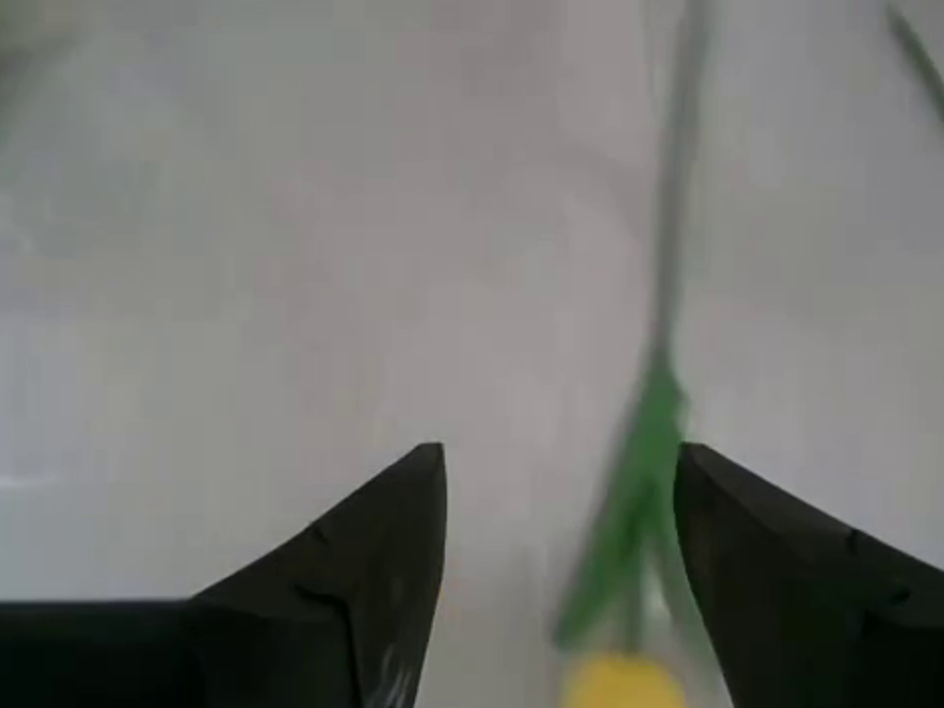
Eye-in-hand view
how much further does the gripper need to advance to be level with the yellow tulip Roughly 3.5 centimeters.
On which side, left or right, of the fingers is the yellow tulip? Right.
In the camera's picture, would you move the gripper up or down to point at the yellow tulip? Down.
